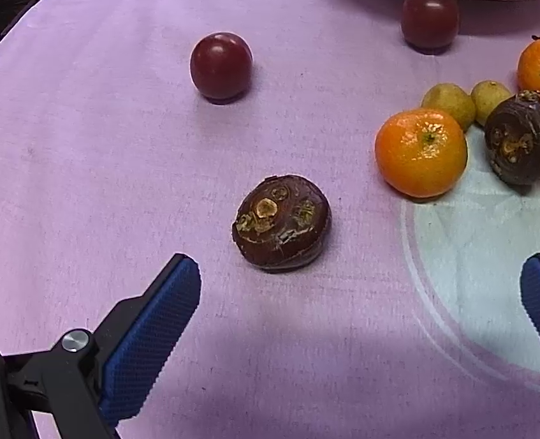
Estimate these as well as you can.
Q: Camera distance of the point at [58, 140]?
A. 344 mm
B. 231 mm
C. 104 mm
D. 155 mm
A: B.
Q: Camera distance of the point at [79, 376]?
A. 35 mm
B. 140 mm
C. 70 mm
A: C.
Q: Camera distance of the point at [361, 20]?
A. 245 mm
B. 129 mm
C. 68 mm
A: A.
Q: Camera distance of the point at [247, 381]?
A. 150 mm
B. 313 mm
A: A.
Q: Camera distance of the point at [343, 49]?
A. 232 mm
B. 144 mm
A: A.
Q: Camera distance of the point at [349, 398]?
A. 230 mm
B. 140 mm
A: B.
